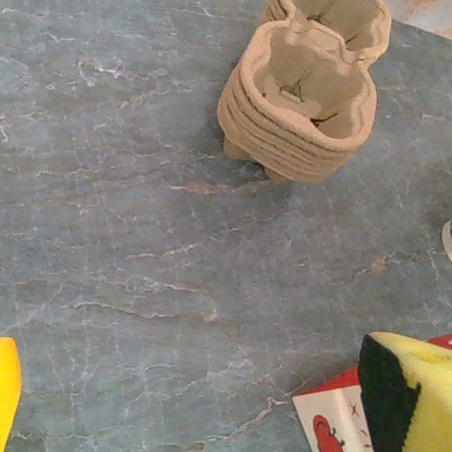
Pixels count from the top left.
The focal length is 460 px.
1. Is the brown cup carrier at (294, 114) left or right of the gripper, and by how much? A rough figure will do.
right by 7 centimeters
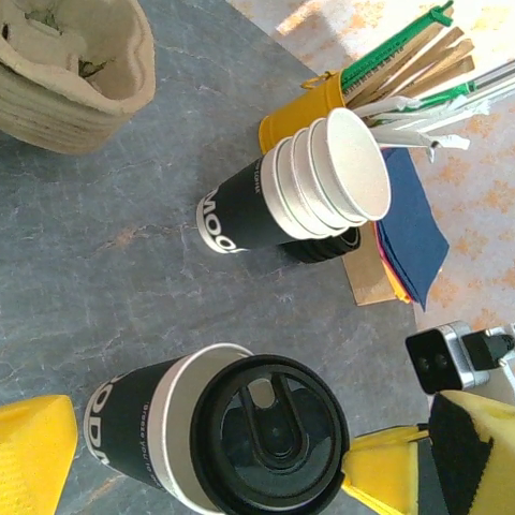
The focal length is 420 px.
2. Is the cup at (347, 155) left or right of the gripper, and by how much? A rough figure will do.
right by 7 centimeters
